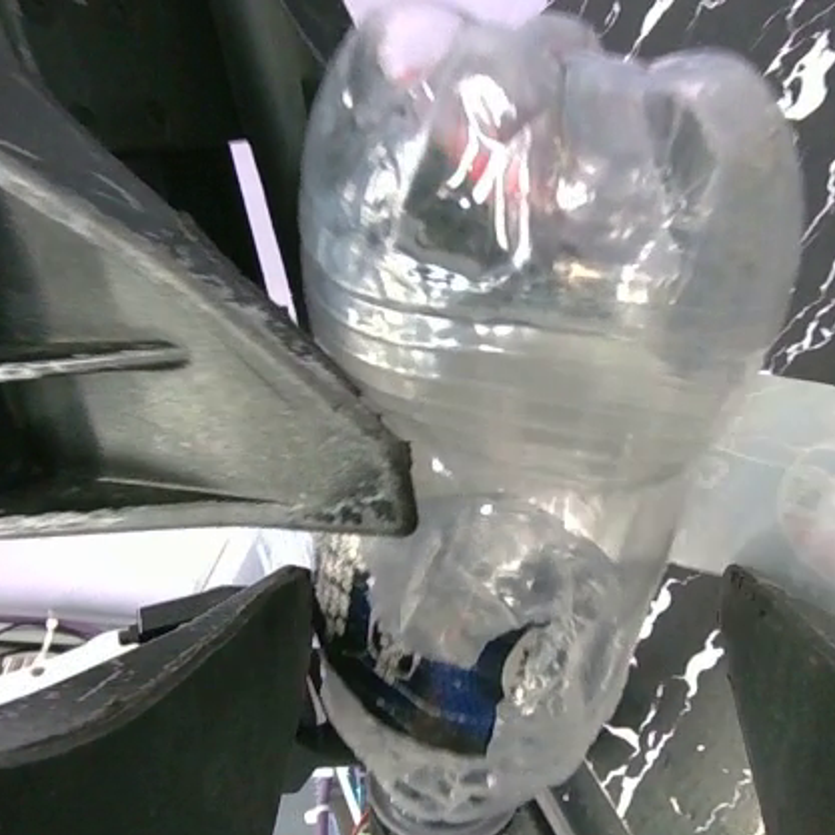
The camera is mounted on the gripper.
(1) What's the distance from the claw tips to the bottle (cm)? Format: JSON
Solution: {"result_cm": 8.6}
